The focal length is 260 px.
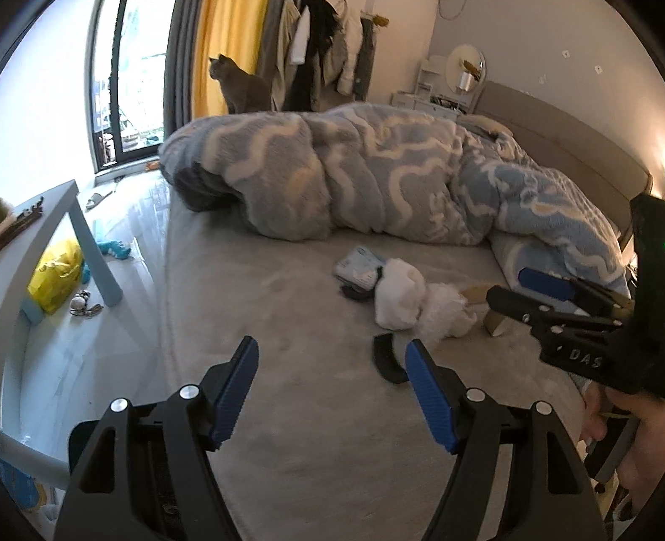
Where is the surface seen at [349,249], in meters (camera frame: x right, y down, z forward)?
(0.024, -0.028, 0.348)

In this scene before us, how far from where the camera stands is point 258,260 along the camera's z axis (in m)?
0.292

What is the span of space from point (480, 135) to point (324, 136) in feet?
4.757

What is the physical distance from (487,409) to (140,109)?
7.930 ft

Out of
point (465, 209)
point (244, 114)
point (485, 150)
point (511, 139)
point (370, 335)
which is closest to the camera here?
point (370, 335)

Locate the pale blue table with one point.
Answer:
(86, 239)

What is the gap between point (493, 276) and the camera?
0.371 metres

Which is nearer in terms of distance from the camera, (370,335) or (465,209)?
(370,335)

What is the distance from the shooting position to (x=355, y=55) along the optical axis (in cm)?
140.7

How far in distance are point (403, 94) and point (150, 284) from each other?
8.007 feet

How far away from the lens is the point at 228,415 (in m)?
0.070

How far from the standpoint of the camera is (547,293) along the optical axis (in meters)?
0.169

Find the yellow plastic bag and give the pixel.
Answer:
(56, 275)

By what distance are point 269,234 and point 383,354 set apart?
202 millimetres

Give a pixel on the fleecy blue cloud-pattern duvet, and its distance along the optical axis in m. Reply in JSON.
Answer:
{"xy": [374, 172], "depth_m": 0.334}

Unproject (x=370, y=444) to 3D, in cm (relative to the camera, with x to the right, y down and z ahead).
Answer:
(2.7, 12.3, 15.3)

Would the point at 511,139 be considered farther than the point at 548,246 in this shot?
Yes

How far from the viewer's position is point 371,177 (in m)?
0.328

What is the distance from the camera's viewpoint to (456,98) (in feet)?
5.694

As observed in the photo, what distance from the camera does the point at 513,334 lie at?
10.48 inches
